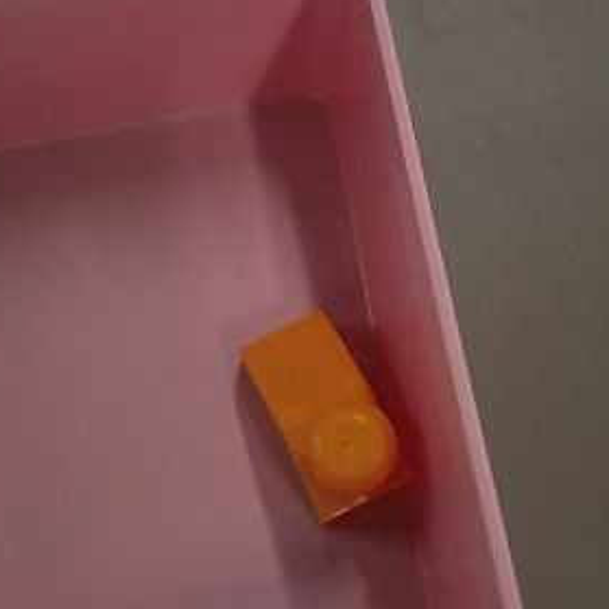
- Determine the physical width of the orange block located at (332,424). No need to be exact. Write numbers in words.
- three centimetres
